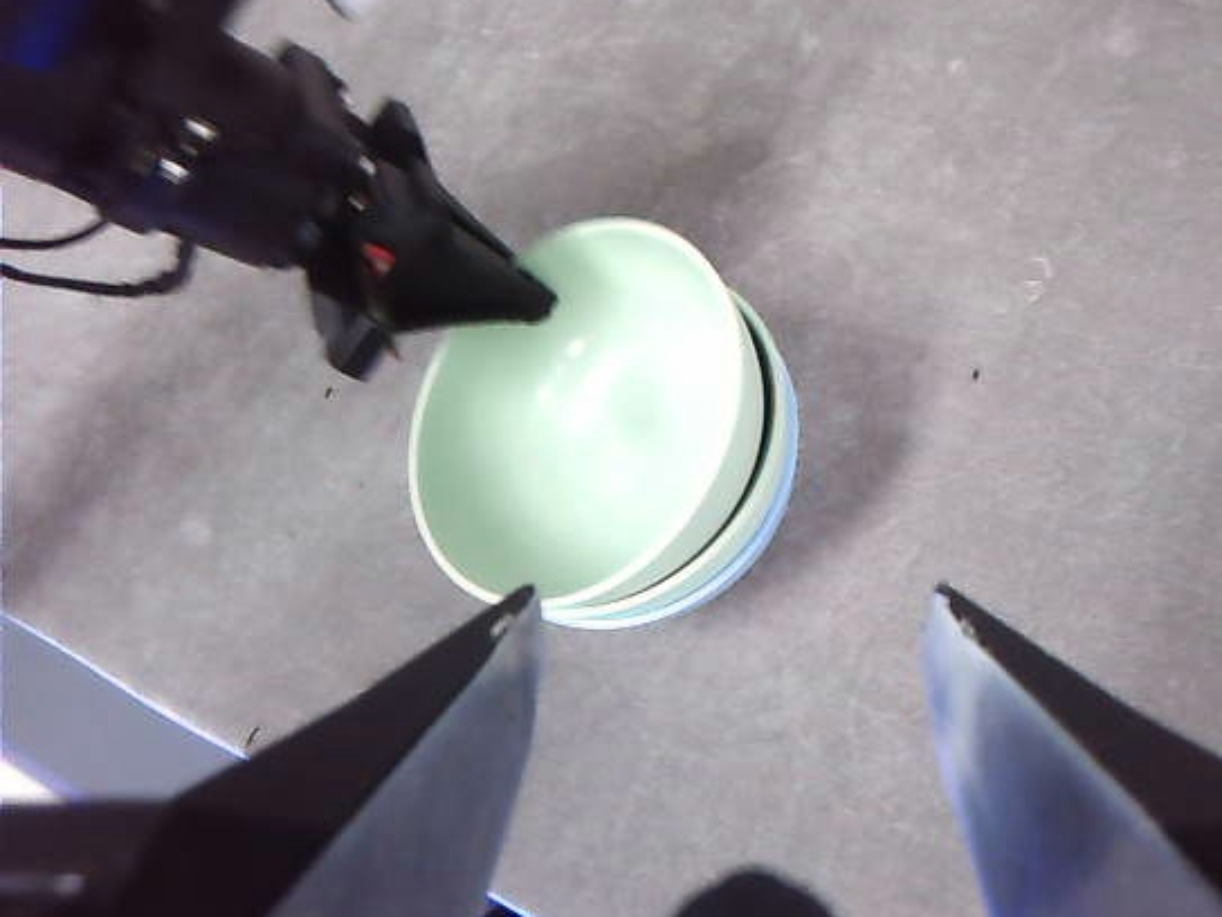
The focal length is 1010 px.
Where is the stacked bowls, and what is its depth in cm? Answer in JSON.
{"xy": [598, 423], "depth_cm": 40.1}
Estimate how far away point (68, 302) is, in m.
0.549
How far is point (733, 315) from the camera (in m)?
0.327
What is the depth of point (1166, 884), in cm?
7.6
